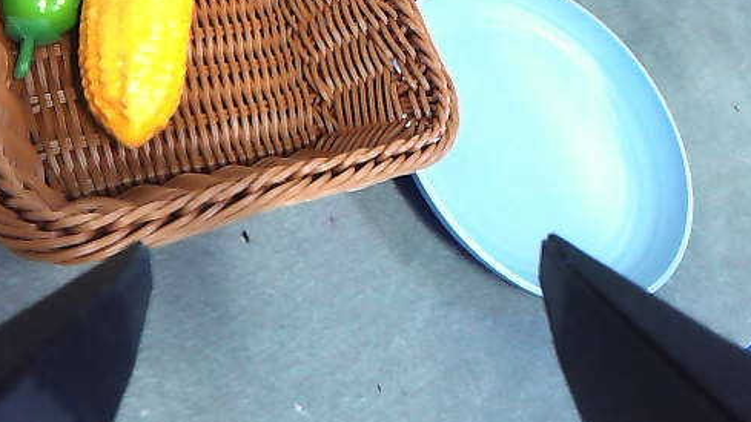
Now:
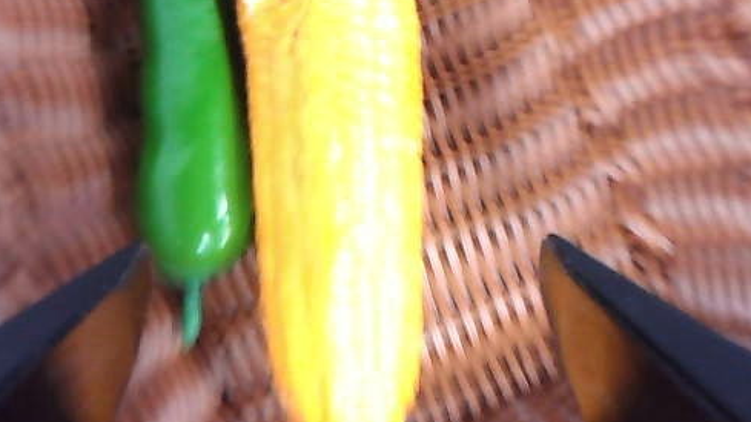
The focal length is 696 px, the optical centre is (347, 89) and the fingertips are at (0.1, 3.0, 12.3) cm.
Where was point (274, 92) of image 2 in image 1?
out of view
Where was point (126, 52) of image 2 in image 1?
out of view
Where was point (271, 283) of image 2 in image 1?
[93, 22]
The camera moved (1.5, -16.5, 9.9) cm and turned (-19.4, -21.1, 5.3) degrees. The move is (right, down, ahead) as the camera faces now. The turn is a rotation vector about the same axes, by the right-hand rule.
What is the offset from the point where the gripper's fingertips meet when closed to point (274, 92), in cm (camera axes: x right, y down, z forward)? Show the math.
Match in image 1: out of view, so can't triangulate
Depth ≈ 18.0 cm
Right of the camera = (x - centre x) * depth / focal length = (274 - 347) * 18.0 / 696 = -1.9 cm
Down from the camera = (y - centre y) * depth / focal length = (92 - 89) * 18.0 / 696 = 0.1 cm
Offset = (right, down, depth) - fingertips = (-1.9, 0.1, 18.0) - (0.1, 3.0, 12.3) = (-2.0, -2.9, 5.7) cm
Would the fingertips close on that exact spot? no
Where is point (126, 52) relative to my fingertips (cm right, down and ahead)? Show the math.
Match in image 1: out of view, so can't triangulate
Depth ≈ 21.4 cm
Right of the camera = (x - centre x) * depth / focal length = (126 - 347) * 21.4 / 696 = -6.8 cm
Down from the camera = (y - centre y) * depth / focal length = (52 - 89) * 21.4 / 696 = -1.1 cm
Offset = (right, down, depth) - fingertips = (-6.8, -1.1, 21.4) - (0.1, 3.0, 12.3) = (-6.9, -4.1, 9.1) cm
Would the fingertips close on that exact spot? no
